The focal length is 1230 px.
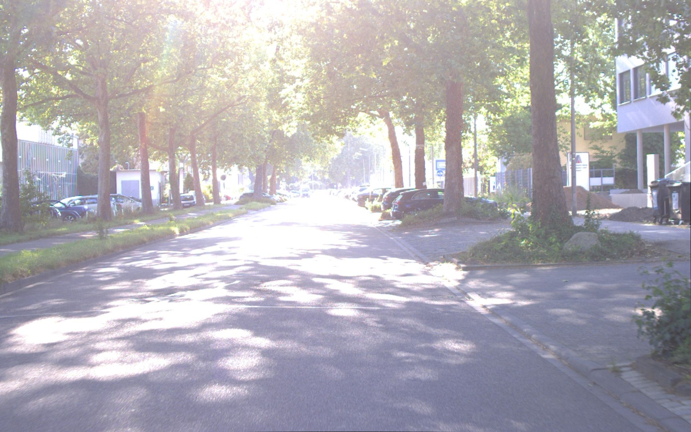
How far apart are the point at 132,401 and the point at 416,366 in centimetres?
292

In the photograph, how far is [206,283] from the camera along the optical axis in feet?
67.2

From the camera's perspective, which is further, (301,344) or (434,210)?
(434,210)

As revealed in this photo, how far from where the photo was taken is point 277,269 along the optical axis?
2390 centimetres

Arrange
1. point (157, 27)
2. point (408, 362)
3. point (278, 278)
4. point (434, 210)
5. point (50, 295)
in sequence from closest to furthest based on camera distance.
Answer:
point (408, 362) < point (50, 295) < point (278, 278) < point (157, 27) < point (434, 210)

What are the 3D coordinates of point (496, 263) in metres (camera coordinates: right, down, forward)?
(2.96, 0.99, 23.78)

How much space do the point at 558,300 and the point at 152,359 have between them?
7567 mm

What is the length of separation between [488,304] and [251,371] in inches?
302

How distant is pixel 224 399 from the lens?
29.6 ft

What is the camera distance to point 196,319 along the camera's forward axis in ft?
47.7

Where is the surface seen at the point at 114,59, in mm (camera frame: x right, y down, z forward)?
(-10172, -6704, 54928)

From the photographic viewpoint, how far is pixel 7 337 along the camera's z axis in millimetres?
13491

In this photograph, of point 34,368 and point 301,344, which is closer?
point 34,368

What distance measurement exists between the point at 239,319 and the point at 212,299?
2496mm

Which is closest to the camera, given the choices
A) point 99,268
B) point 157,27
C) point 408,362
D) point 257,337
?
point 408,362

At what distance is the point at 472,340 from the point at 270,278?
28.6 ft

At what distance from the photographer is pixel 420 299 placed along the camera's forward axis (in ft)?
58.3

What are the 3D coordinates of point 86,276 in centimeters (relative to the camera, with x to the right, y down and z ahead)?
(-483, 122, 2322)

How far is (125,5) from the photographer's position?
136 ft

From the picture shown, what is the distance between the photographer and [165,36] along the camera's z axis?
4473 cm

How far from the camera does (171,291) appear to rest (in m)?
18.9

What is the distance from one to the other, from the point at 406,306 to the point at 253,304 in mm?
2044

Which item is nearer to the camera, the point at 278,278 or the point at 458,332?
the point at 458,332
